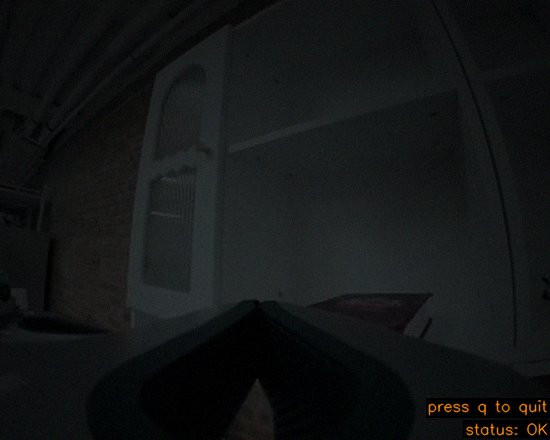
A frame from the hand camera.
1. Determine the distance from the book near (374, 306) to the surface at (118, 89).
approx. 209.4 cm
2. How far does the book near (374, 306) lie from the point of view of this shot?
approx. 34.9 cm
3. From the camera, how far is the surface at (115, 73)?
approx. 139.7 cm
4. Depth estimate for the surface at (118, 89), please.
approx. 163.1 cm
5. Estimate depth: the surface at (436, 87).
approx. 28.5 cm
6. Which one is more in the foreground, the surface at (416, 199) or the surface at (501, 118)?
the surface at (501, 118)
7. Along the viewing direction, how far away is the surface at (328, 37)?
approx. 53.4 cm
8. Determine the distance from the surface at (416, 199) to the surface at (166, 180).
approx. 52.8 cm
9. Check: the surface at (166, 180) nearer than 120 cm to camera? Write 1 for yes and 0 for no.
1
